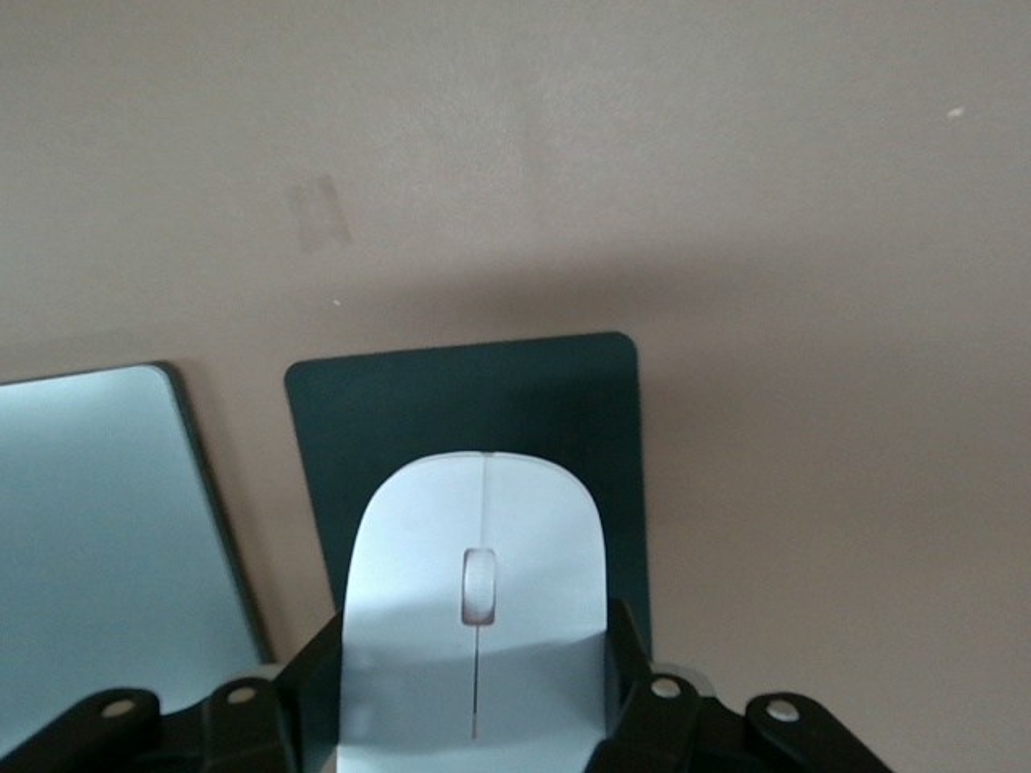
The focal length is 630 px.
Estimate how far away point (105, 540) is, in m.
0.305
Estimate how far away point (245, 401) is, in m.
0.295
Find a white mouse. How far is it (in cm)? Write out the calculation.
Location: (474, 604)
Endpoints: (346, 611), (605, 615)
Apparent size = √((605 - 346)² + (615 - 611)²) = 259 px
Actual size ≈ 5.7 cm
Distance = focal length · actual size / apparent size = 630 · 5.7 / 259 = 13.9 cm
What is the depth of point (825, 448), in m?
0.292
